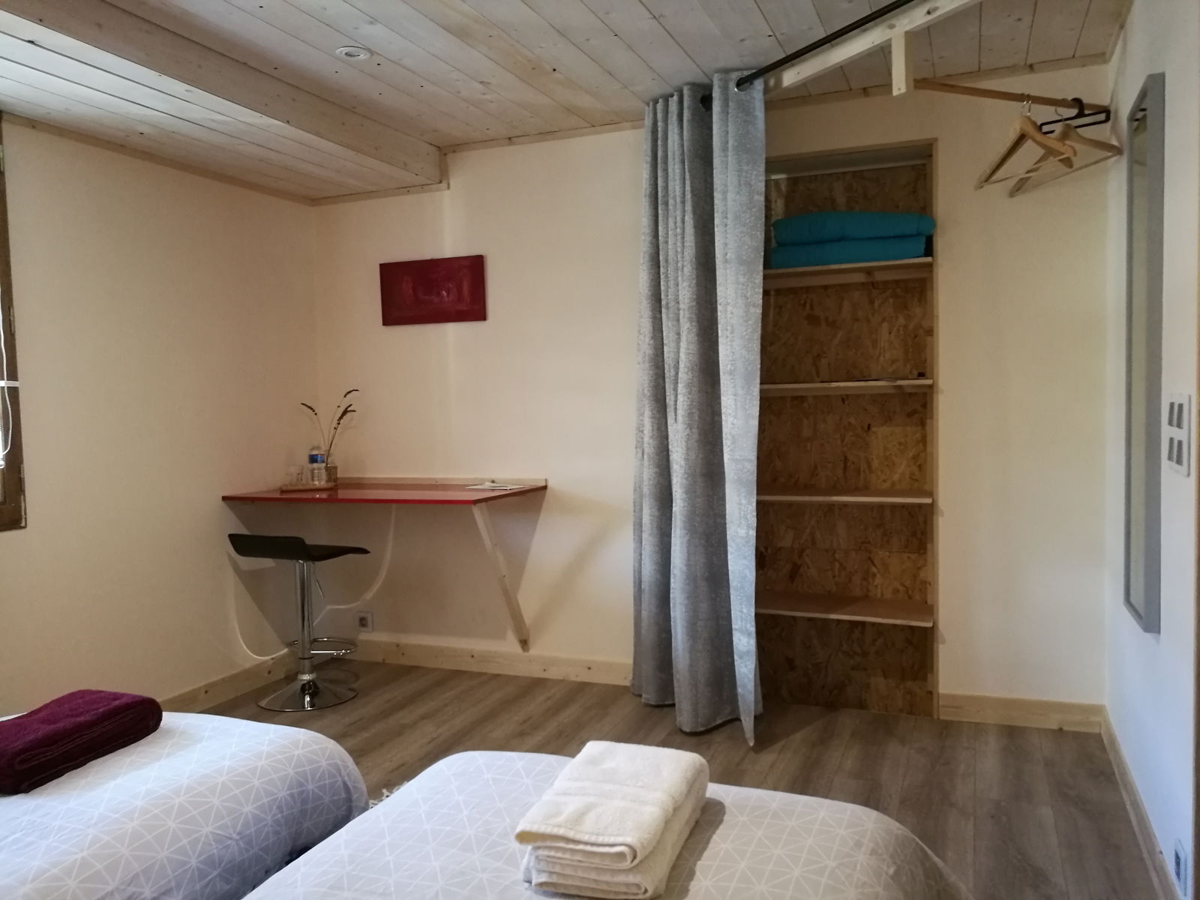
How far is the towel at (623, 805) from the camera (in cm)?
141.2
